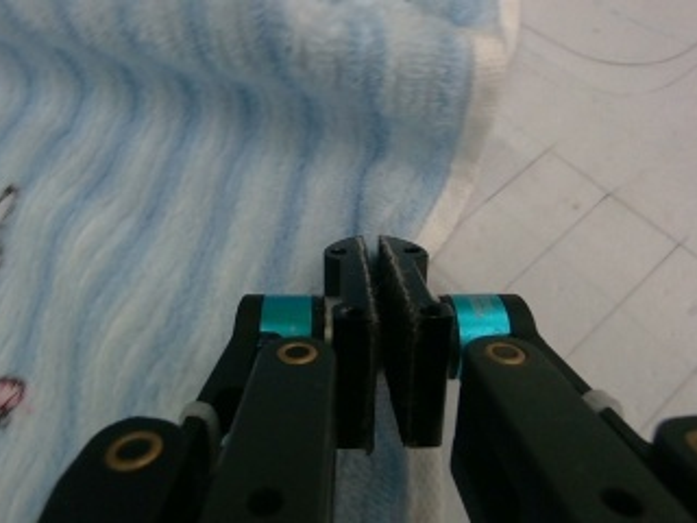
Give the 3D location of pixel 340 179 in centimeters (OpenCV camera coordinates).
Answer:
(-0.2, -2.1, 12.4)

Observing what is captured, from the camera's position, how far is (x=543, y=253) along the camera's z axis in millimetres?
118

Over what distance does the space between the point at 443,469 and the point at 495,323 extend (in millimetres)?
28

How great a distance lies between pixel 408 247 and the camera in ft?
0.308

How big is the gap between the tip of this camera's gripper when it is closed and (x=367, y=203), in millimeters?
25

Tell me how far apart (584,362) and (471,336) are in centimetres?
4.4

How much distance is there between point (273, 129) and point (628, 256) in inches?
3.61

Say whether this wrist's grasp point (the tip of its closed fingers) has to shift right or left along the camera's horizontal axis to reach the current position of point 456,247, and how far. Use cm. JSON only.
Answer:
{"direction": "right", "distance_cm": 2.4}

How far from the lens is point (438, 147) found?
128 millimetres

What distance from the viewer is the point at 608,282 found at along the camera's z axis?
4.50 inches

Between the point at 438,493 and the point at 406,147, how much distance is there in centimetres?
8.4

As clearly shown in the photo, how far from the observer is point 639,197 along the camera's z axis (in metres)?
0.124

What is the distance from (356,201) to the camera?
0.409ft

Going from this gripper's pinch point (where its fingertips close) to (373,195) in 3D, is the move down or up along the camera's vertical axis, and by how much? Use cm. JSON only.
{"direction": "up", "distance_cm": 2.4}

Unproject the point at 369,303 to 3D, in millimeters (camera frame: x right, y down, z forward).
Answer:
(3, 7, 79)

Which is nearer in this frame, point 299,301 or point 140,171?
point 299,301

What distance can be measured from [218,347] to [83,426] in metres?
0.038

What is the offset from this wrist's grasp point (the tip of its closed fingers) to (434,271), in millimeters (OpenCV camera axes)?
(18, -4, 3)

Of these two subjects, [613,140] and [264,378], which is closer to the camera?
[264,378]

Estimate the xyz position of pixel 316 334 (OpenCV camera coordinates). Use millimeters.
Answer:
(-5, 12, 79)

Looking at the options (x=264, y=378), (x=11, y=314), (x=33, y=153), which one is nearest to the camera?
(x=264, y=378)

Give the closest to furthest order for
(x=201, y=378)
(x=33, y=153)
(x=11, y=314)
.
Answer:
1. (x=201, y=378)
2. (x=11, y=314)
3. (x=33, y=153)

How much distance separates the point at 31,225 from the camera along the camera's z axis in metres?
0.123

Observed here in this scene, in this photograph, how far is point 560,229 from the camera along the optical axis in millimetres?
120

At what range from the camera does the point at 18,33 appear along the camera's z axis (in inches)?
5.37

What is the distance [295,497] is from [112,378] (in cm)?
7.7
